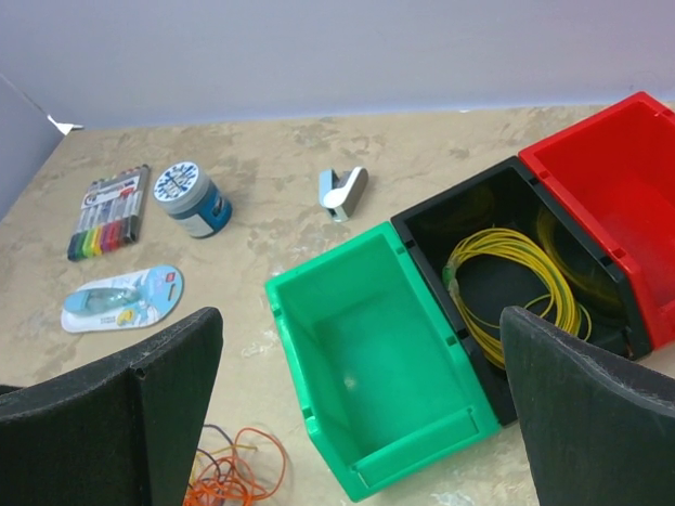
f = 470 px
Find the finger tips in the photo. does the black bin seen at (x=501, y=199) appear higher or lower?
higher
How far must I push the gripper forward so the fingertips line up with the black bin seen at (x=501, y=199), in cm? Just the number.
22.8
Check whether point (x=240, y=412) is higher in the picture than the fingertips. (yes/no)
no
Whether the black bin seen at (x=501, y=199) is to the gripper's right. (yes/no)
yes
